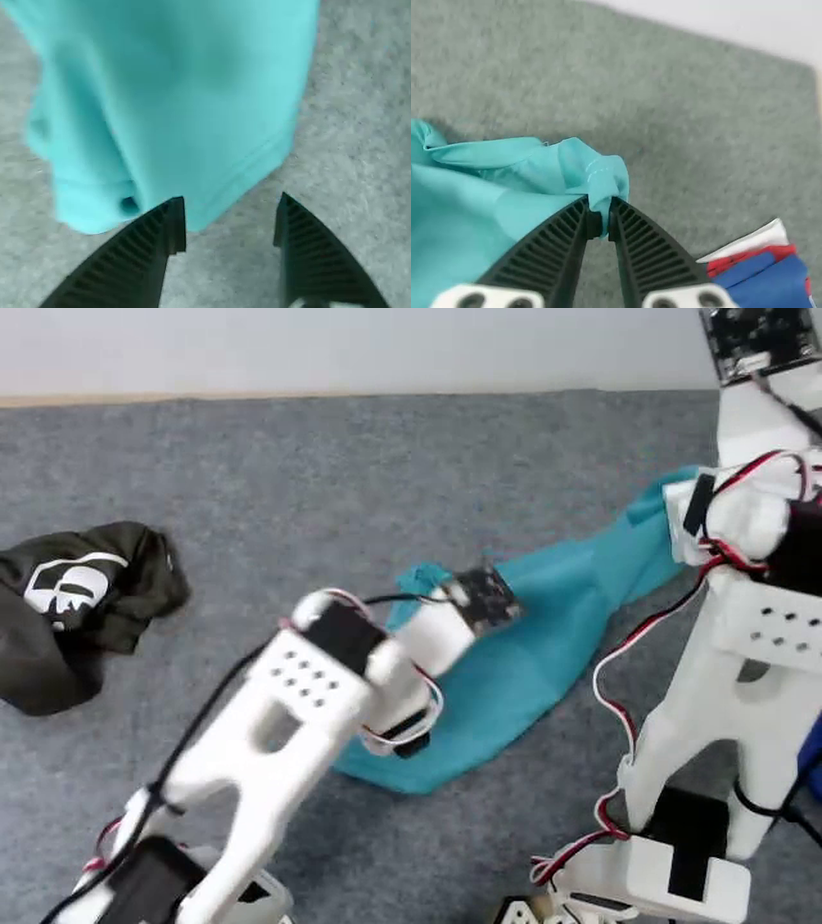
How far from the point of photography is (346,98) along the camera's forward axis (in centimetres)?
19.4

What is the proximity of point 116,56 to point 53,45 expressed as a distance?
0.113 feet

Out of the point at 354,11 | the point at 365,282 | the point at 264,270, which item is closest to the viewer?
the point at 365,282

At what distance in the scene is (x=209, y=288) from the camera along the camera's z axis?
235mm

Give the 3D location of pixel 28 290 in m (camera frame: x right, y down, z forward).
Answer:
(-0.120, 0.093, 0.245)

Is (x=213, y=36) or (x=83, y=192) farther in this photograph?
(x=83, y=192)

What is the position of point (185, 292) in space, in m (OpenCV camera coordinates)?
(-0.013, 0.091, 0.237)

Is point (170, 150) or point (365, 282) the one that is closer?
point (365, 282)

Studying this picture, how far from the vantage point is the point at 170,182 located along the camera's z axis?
213 mm

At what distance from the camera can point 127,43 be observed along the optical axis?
19.2 centimetres

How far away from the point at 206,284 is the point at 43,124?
0.141m

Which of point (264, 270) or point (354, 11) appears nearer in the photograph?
point (354, 11)

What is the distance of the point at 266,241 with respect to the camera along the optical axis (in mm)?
222

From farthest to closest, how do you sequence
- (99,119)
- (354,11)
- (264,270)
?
(264,270) > (99,119) > (354,11)

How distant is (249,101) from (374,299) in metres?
0.132

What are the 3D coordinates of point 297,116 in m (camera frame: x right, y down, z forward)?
(0.052, -0.021, 0.199)

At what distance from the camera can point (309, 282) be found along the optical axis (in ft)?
0.291

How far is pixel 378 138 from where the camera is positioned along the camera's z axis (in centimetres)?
19.9

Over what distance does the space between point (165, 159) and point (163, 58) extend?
58mm

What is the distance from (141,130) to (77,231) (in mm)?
81

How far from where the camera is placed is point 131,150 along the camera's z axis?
20.8 cm

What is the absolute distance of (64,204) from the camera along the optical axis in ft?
0.719

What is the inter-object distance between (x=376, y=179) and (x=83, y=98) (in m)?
0.172
